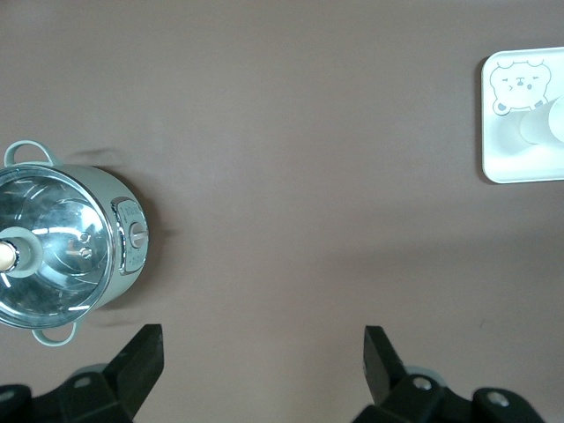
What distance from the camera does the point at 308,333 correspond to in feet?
2.065

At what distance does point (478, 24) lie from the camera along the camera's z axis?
576 millimetres

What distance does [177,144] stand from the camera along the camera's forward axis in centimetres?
60.5

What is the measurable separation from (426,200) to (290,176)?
24.6 centimetres

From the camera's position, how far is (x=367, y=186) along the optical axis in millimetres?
604

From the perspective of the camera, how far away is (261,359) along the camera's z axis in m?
0.636

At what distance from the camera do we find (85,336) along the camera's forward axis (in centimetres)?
64.1

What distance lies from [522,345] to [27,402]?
752 millimetres

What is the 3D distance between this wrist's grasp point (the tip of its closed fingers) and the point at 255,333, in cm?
49.6

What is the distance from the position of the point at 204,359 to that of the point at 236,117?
450 mm

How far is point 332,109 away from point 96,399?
0.566 meters

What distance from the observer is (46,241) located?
553 mm

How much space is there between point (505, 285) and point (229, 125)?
1.879ft

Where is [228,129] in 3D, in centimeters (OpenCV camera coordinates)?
(-9.9, -15.2, 60.1)

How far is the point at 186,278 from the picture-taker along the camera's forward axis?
626 mm

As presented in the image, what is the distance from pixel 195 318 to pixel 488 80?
669 millimetres

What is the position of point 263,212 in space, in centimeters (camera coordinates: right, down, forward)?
(-3.7, -0.4, 61.2)

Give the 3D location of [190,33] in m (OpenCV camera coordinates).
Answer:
(-0.163, -0.314, 0.588)

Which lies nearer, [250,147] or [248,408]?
[250,147]

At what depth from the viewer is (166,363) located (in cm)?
64.2

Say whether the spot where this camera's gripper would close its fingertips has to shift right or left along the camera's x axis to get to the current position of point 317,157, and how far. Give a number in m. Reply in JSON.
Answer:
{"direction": "right", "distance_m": 0.068}

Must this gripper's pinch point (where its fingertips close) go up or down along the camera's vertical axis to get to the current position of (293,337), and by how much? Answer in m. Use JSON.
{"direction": "down", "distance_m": 0.163}

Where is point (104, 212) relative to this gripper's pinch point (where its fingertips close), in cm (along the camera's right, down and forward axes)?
(-24.6, -6.6, 31.8)

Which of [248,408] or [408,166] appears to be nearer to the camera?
[408,166]
